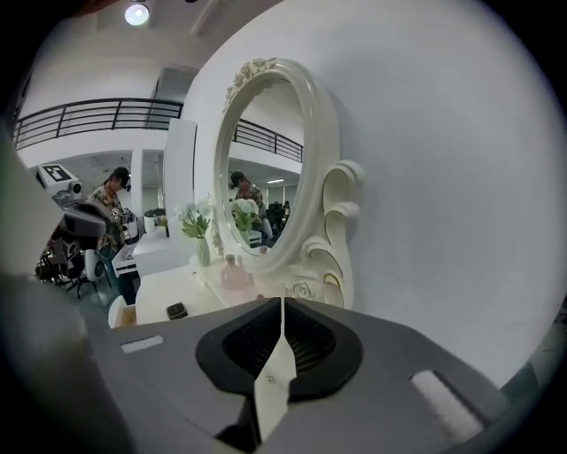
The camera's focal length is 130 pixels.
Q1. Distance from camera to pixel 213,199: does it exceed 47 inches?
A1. no

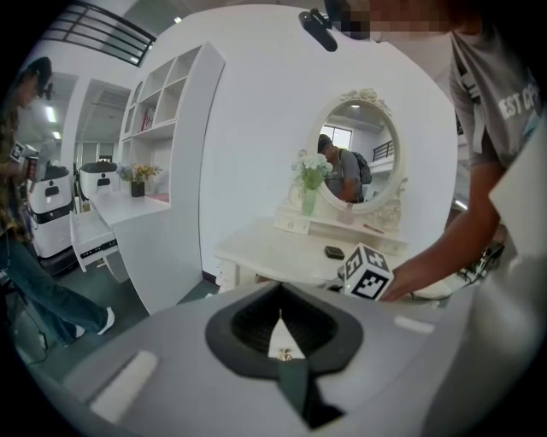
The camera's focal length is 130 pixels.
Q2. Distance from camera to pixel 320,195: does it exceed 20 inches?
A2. yes

